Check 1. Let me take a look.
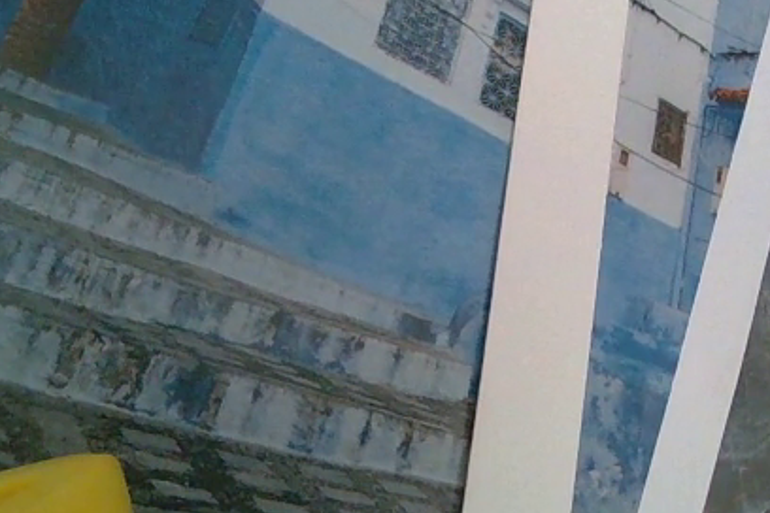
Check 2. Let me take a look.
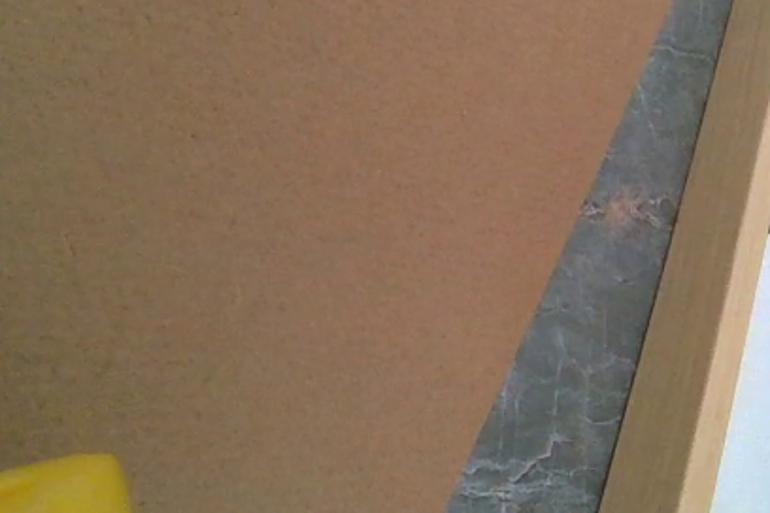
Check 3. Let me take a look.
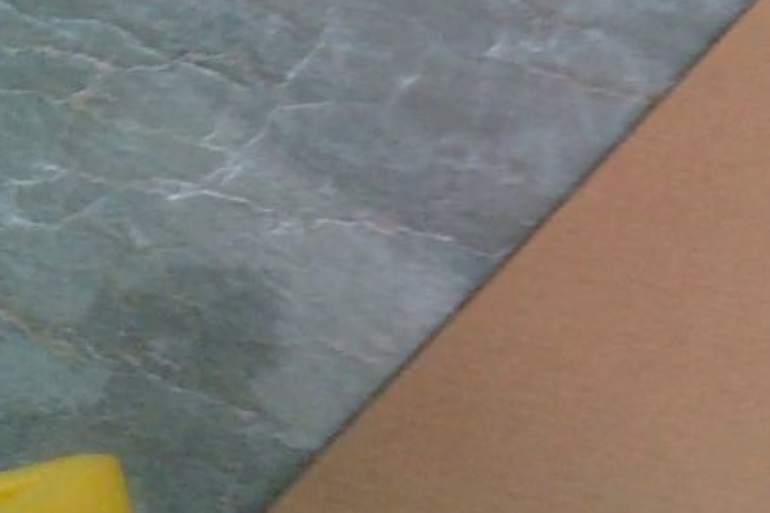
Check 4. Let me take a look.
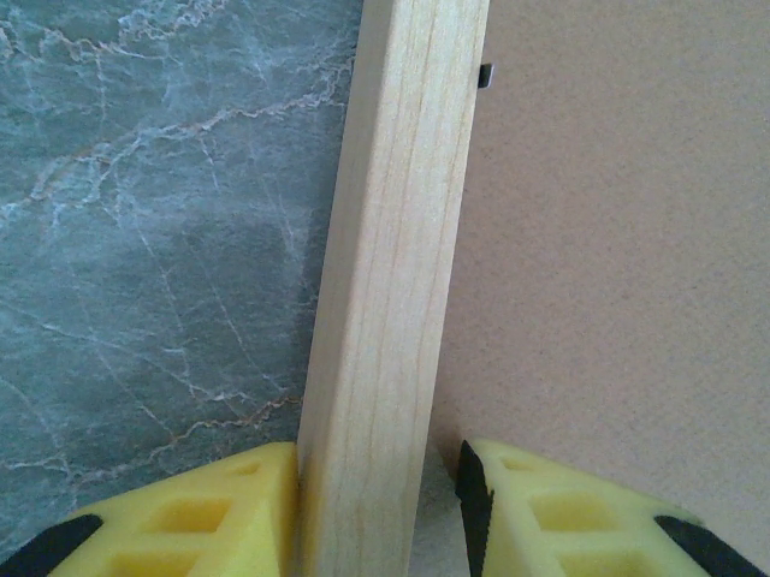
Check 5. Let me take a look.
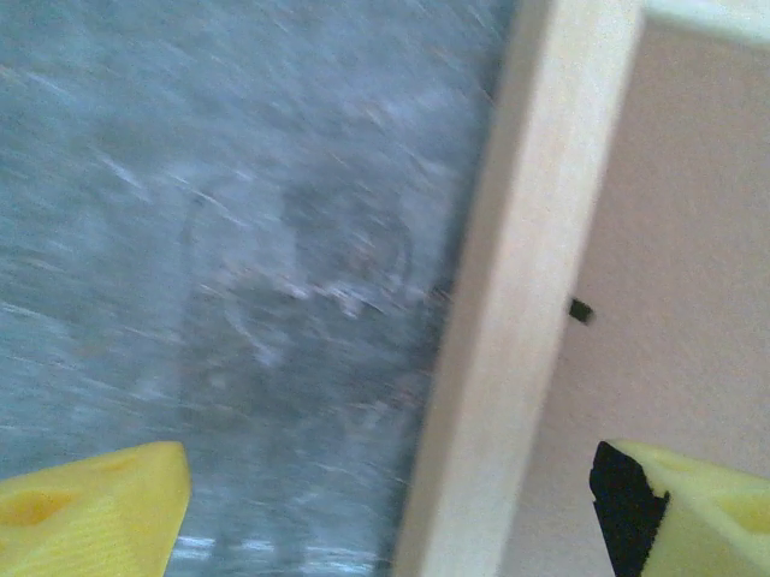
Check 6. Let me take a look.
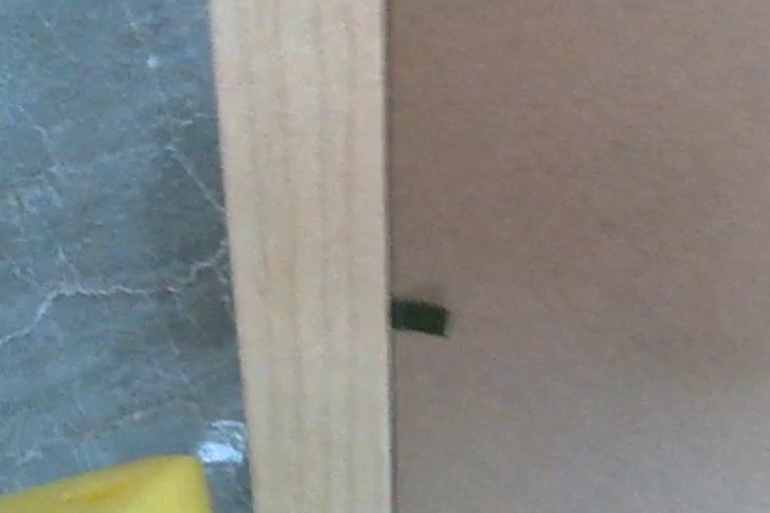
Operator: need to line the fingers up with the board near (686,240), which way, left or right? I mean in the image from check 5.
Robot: Right
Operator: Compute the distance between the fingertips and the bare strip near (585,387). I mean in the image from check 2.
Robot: 12.6 cm
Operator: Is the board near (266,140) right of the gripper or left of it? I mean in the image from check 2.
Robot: Left
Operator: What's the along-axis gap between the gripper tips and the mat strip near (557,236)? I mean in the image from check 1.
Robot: 7.3 cm
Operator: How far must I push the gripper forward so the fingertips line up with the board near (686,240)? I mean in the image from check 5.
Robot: 5.2 cm
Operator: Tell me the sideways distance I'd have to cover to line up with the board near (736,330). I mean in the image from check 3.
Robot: Right 5.7 cm
